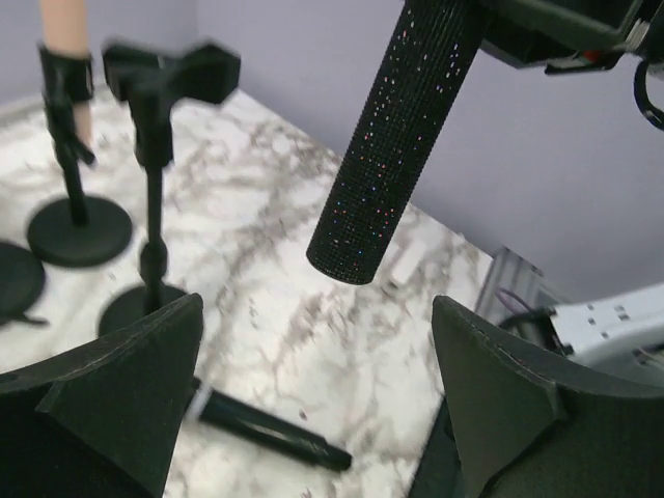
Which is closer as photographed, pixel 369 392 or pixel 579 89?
pixel 369 392

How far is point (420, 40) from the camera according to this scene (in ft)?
0.55

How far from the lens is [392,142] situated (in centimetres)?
18.1

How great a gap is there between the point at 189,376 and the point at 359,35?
0.68 metres

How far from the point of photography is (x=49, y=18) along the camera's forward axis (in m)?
0.35

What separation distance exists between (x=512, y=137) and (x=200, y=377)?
1.890 ft

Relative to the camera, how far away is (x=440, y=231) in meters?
0.75

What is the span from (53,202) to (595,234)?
79.9 centimetres

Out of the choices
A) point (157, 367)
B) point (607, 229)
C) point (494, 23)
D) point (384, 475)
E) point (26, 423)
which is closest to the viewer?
point (26, 423)

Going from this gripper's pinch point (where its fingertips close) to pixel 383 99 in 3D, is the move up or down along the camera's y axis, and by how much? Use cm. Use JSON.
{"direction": "up", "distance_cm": 8.7}

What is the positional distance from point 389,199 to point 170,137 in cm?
16.5

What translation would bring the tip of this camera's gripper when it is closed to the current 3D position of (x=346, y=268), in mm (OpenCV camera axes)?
(12, -12, 52)

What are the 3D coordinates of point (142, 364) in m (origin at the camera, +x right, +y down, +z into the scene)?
(-0.049, 0.028, 0.102)

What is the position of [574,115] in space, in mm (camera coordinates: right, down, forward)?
(351, -203, 591)

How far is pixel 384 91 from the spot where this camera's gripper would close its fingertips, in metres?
0.10

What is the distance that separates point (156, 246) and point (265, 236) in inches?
9.99

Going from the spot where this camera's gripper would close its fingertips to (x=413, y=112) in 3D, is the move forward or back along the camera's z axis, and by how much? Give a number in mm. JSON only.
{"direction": "forward", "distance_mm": 27}

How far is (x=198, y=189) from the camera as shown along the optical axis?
610 millimetres

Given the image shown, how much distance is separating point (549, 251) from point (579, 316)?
318 millimetres

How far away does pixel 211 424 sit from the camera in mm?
394

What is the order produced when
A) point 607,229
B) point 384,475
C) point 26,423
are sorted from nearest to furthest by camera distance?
point 26,423
point 384,475
point 607,229

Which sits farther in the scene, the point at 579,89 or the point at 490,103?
the point at 490,103

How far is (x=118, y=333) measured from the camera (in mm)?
106

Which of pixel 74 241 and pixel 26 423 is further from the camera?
pixel 74 241

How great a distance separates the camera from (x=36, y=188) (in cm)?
51.6

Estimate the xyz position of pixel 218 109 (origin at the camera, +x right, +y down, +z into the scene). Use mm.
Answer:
(-216, -266, 746)

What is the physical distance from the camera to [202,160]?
2.137 ft
